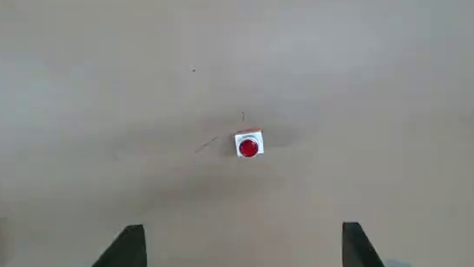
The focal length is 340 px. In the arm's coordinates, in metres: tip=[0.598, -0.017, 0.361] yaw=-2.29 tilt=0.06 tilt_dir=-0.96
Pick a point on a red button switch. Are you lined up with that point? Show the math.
Red button switch: at (248, 146)
Spot straight below the gripper: (256, 135)
Error right in the picture ≈ -0.011 m
Error up in the picture ≈ -0.010 m
Picture right, in the arm's axes = (cos(yaw), sin(yaw)) = (cos(-2.29), sin(-2.29)) = (-0.659, -0.752)
Picture up, in the arm's axes = (-sin(yaw), cos(yaw)) = (0.752, -0.659)
Move = error right × picture right + error up × picture up = -0.011 × (-0.659, -0.752) + (-0.010) × (0.752, -0.659) = (0.000, 0.015) m
Goal = tip + move = (0.598, -0.017) + (0.000, 0.015) = (0.598, -0.002) m
Length of the move = √(0.000² + 0.015²) = 0.015 m
Lined up (within 0.02 m)? 0.015 < 0.02, so yes
